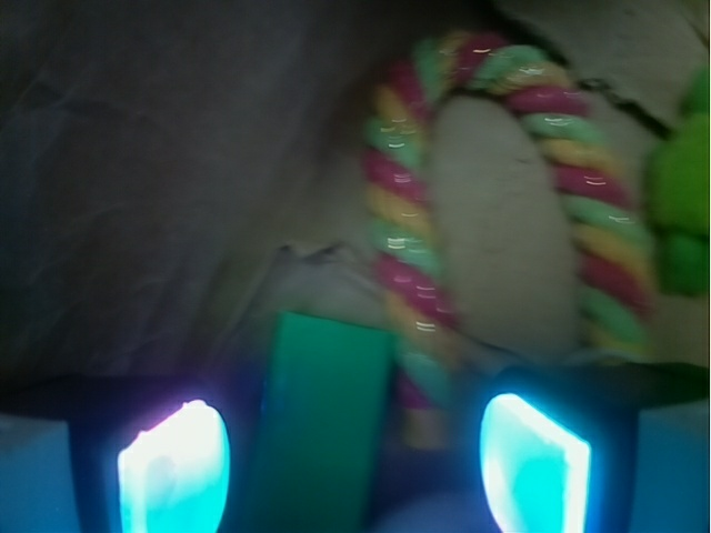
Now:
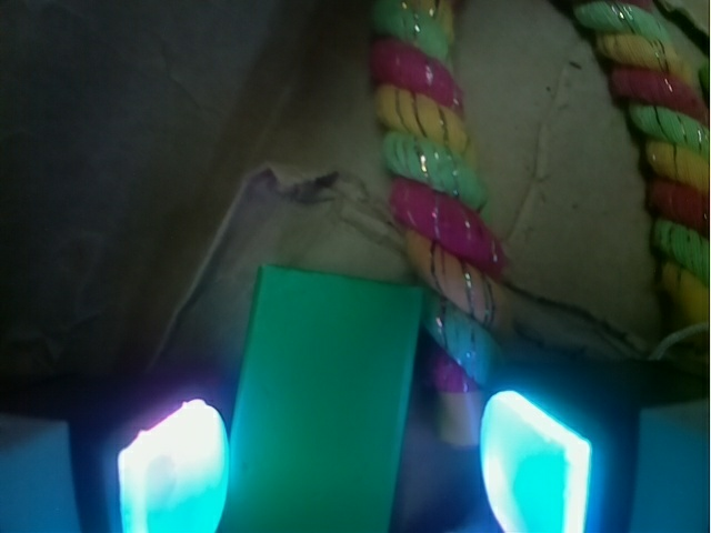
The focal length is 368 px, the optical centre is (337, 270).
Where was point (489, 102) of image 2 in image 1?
[455, 193]
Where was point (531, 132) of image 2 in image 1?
[487, 216]
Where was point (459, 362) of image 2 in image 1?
[422, 390]
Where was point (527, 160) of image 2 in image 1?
[483, 237]
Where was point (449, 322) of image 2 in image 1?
[415, 359]
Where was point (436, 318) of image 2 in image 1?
[406, 355]
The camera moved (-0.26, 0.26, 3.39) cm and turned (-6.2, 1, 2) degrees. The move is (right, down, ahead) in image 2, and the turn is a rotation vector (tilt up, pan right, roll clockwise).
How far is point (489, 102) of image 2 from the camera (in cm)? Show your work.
In image 1: (455, 193)
Lens distortion: small
Corrected for the turn = (455, 193) rotated by (6.2, -1, -2) degrees = (448, 147)
Parallax in y = 147 - 102 = 45 px
Pixels from centre = 147 - 270 = -123 px
Depth = (focal length * move down - pixels from centre * move ahead) / parallax = (368 * 0.26 - (-123) * 3.39) / 45 = (95.68 - (-416.97)) / 45 = 512.65 / 45 = 11.4 cm
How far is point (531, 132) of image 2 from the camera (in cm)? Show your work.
In image 1: (487, 216)
Lens distortion: small
Corrected for the turn = (487, 216) rotated by (6.2, -1, -2) degrees = (480, 170)
Parallax in x = 480 - 531 = -51 px
Pixels from centre = 480 - 337 = 143 px
Depth = (focal length * move right - pixels from centre * move ahead) / parallax = (368 * (-0.26) - 143 * 3.39) / (-51) = (-95.68 - 484.77) / (-51) = -580.45 / (-51) = 11.4 cm
